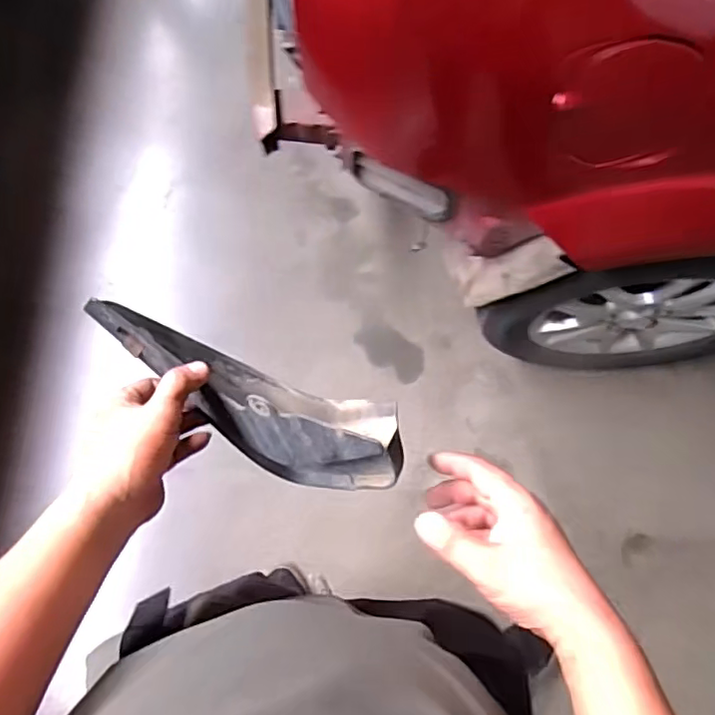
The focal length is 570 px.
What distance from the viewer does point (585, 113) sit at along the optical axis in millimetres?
968

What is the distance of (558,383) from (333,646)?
4.132ft

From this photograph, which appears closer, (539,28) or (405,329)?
(539,28)

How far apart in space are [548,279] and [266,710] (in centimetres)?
78.1

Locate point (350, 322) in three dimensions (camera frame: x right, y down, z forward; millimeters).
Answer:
(-19, -97, 1588)

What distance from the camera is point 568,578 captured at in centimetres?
38.7

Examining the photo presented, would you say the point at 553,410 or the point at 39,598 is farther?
the point at 553,410

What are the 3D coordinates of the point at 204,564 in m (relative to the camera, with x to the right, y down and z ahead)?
(-0.364, 0.496, 1.374)

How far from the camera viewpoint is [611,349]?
4.288ft

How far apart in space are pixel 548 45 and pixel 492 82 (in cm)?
10.1

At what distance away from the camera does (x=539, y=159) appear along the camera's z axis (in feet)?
3.412

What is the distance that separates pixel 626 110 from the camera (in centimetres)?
94.6

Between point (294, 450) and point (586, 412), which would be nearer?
point (294, 450)

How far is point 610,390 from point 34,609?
1.374 m

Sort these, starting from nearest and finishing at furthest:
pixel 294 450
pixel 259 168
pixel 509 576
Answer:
pixel 509 576 → pixel 294 450 → pixel 259 168

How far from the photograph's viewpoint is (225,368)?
20.72 inches

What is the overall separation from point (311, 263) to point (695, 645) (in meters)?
1.255

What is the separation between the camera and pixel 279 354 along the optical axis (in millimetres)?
1583

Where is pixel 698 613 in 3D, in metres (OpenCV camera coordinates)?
(0.731, 0.549, 1.214)

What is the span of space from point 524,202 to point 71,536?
3.184ft

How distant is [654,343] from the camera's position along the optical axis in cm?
128.6

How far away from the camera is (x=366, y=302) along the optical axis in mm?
1610

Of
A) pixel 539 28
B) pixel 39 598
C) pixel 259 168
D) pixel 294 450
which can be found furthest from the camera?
pixel 259 168
